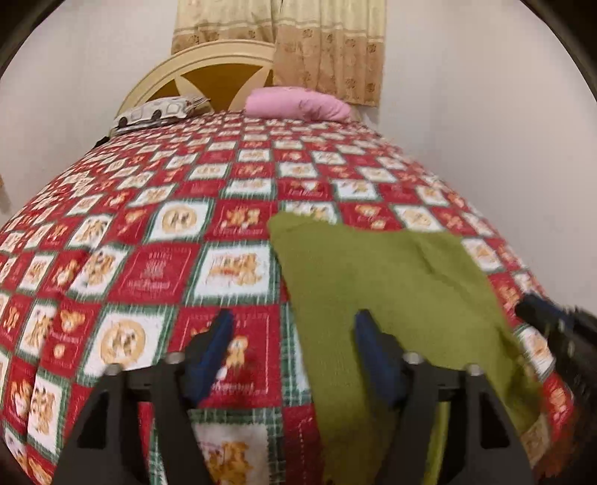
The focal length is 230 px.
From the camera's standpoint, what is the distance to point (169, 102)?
0.936 meters

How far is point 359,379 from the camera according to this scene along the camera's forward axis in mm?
138

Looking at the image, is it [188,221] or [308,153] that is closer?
[188,221]

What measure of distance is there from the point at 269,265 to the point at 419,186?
0.409m

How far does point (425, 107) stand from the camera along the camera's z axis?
1.324 metres

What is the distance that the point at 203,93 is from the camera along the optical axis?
45.83 inches

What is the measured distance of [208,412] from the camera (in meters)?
0.122

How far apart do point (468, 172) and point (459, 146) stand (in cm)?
19.6

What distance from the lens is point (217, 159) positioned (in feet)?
1.561

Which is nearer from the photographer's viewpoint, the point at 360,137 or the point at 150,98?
the point at 360,137

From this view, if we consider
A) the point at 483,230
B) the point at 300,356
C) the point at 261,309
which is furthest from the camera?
the point at 483,230

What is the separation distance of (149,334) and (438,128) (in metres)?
1.987

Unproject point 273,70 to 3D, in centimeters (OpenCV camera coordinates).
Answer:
(-11.7, -118.7, 112.1)

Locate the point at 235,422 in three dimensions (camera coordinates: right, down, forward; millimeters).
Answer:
(-37, 112, 119)

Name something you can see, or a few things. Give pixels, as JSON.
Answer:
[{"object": "green garment", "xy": [392, 283]}]

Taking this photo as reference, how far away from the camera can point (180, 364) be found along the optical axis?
0.237 feet

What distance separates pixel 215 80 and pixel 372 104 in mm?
1101

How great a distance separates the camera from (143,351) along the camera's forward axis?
14.6cm
